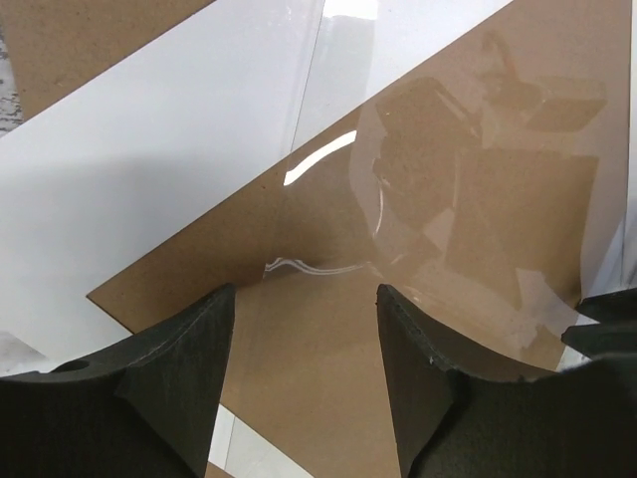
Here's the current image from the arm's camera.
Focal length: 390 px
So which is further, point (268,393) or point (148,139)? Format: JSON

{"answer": "point (268,393)"}

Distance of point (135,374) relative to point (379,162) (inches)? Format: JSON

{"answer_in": 5}

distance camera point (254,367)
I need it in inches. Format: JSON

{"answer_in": 7}

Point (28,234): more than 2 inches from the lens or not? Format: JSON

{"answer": true}

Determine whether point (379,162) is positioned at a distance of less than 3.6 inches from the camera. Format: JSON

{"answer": false}

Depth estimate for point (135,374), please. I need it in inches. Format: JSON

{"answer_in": 3}

